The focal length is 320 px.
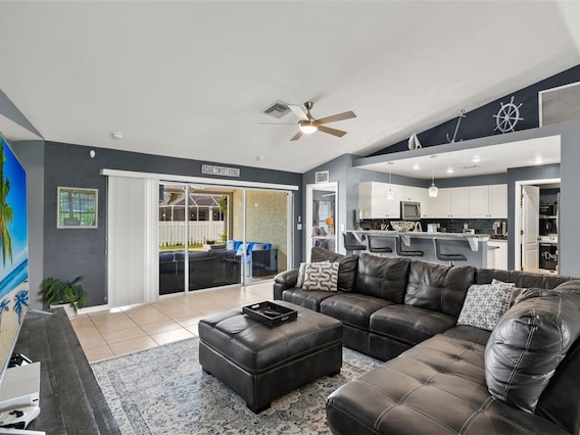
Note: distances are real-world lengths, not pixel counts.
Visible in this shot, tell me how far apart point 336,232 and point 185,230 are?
3077 mm

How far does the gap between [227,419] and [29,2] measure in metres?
3.28

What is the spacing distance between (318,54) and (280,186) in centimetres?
388

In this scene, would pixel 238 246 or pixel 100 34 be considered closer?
pixel 100 34

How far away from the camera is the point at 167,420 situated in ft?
7.42

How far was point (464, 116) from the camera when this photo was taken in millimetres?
5564

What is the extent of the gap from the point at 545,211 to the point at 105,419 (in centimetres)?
855

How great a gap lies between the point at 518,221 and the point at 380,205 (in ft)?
8.76

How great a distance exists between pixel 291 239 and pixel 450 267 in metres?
4.49

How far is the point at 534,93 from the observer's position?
15.6 ft

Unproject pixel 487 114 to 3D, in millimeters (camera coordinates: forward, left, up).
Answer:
(5254, -3318, 1720)

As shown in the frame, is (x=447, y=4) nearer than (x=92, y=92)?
Yes

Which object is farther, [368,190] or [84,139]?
[368,190]

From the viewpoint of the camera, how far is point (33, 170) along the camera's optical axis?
449 centimetres

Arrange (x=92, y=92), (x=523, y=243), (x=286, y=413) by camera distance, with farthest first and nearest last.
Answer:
1. (x=523, y=243)
2. (x=92, y=92)
3. (x=286, y=413)

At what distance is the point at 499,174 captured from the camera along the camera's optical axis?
7.14 metres

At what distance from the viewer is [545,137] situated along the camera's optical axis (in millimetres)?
4132

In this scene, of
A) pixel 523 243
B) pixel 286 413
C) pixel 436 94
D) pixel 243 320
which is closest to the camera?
pixel 286 413

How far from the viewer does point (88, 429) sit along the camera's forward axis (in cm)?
114

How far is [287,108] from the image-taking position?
4318mm

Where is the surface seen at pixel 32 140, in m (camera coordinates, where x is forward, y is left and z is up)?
(4.49, 3.47, 1.04)

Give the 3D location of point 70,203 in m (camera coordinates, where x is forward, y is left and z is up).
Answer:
(4.74, 3.12, 0.20)

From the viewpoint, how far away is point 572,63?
4282 millimetres
